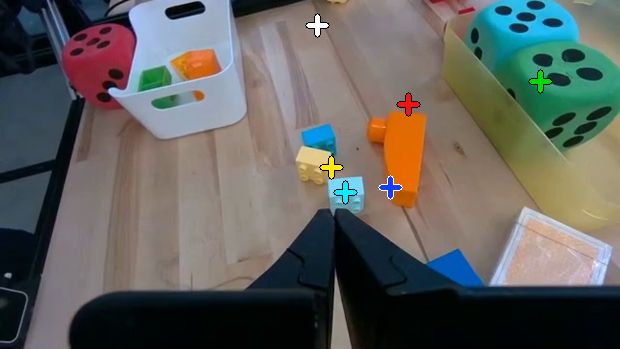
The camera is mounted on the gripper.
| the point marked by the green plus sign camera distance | 26.5 cm |
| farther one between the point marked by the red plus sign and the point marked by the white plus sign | the point marked by the white plus sign |
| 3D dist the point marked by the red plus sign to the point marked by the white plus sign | 21.4 cm |
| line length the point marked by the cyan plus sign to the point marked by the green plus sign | 19.1 cm |
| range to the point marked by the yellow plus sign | 32.9 cm |
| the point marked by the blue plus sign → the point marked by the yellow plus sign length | 6.3 cm |
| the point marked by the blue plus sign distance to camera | 30.2 cm |
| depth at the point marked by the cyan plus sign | 28.6 cm |
